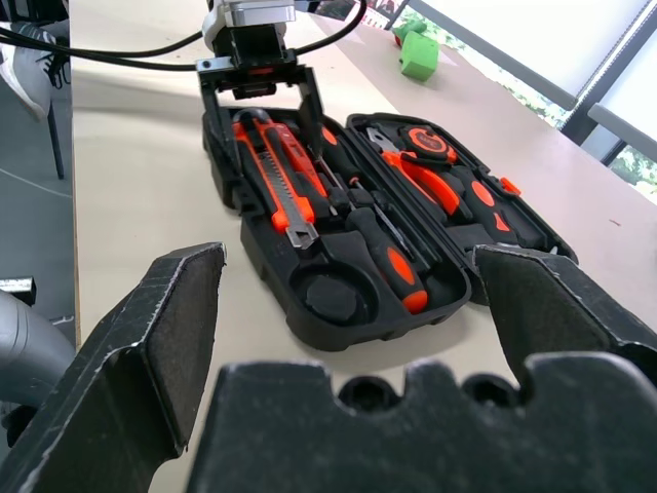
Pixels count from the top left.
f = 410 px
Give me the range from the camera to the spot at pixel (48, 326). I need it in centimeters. About 44.6 centimeters.
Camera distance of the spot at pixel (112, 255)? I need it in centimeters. About 24.5 centimeters.
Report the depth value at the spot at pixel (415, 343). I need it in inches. About 10.5 inches.
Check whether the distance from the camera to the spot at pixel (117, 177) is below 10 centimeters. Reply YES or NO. NO.
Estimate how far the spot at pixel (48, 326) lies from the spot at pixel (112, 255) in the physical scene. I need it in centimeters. About 28.1 centimeters.
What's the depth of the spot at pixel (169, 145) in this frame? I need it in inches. About 13.4 inches.
